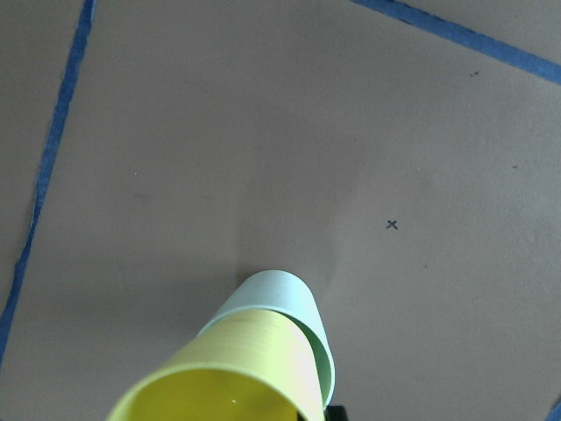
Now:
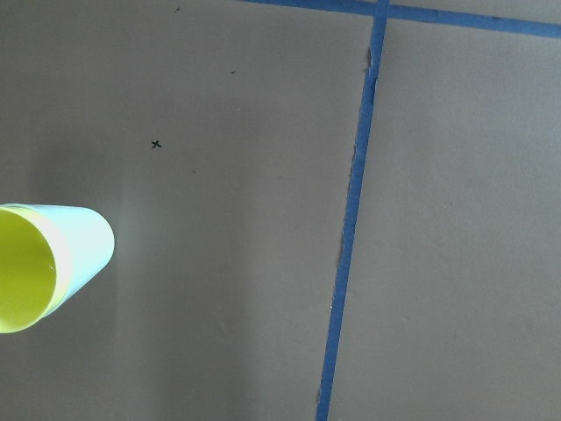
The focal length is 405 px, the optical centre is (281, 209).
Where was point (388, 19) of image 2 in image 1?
out of view
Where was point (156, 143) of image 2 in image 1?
[393, 223]
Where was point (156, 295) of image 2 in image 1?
[335, 385]
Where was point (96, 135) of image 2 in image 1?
[324, 196]
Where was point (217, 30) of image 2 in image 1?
[515, 111]
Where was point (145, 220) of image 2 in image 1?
[351, 305]
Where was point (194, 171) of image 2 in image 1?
[426, 266]
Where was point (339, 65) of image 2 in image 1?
out of view
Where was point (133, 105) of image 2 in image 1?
[380, 173]
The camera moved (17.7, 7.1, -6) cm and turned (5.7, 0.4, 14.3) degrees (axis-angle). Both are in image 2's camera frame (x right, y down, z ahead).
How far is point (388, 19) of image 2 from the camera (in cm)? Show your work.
Same point in image 1: out of view, so can't triangulate
Depth ≈ 31.4 cm
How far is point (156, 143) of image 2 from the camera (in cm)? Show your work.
Same point in image 1: (393, 223)
Lens distortion: small
With the camera's turn undone = (393, 223) rotated by (-5.7, -0.4, -14.3) degrees = (396, 235)
Disparity in x = 396 - 156 = 240 px
Pixels from centre = 396 - 281 = 115 px
Depth = (focal length * move right - pixels from centre * move ahead) / disparity = (405 * 17.7 - 115 * (-6)) / 240 = (7168.5 - (-690)) / 240 = 7858.5 / 240 = 32.7 cm
